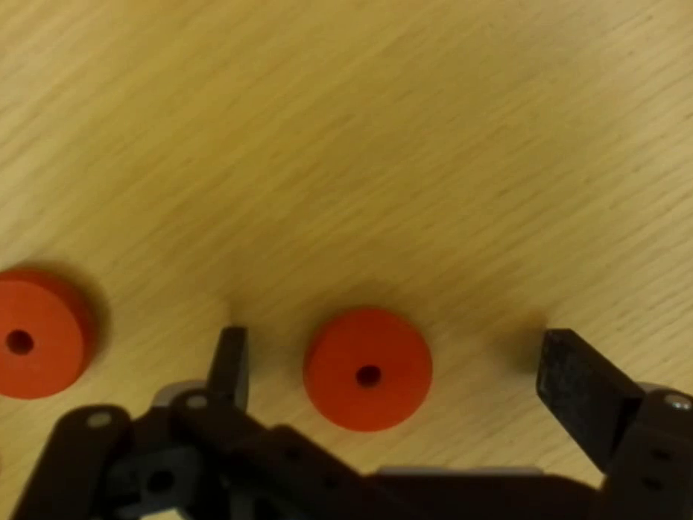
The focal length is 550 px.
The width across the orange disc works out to 3.6 cm.
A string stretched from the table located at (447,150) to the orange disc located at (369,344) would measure 5.7 cm.
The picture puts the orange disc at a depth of 15.2 cm.
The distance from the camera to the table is 14.8 cm.
